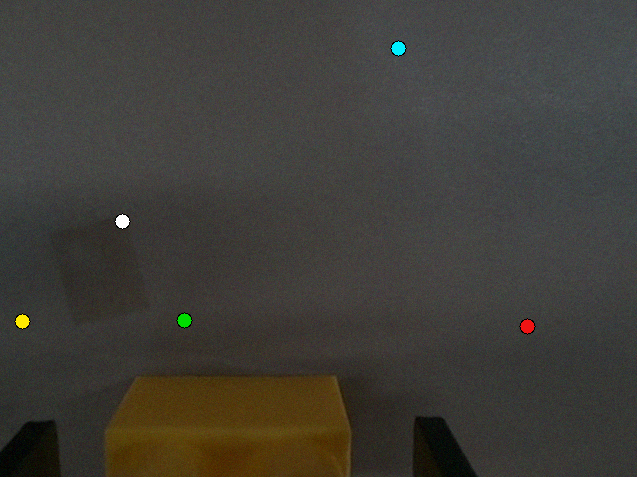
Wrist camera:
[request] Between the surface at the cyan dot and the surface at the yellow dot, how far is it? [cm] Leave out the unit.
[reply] 14.1
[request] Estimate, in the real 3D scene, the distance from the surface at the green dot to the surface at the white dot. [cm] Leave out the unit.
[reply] 3.6
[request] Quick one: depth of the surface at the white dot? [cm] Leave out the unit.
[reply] 17.7
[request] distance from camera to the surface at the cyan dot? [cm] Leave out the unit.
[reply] 17.9
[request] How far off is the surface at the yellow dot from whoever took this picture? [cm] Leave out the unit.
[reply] 17.8
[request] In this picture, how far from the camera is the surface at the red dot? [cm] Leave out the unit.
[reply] 19.4
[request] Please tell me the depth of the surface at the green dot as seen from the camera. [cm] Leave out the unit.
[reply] 18.3
